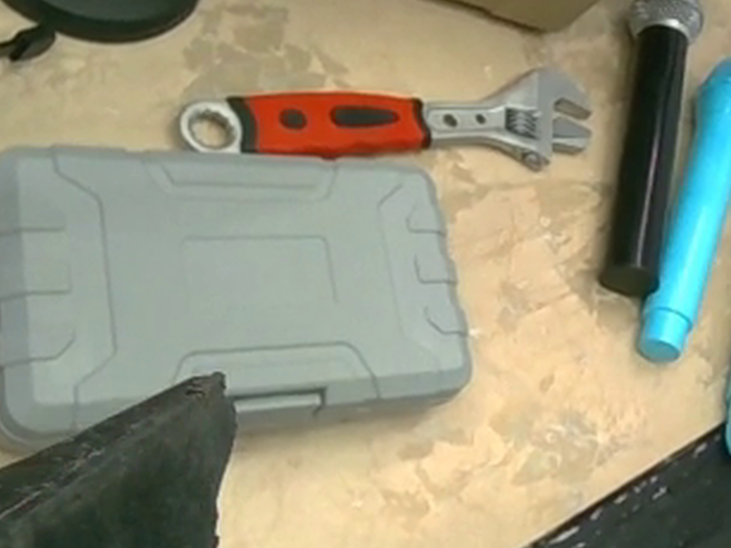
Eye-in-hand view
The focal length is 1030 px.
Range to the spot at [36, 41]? ~495 mm
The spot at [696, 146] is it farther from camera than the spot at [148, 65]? yes
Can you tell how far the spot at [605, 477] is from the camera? ~546 mm
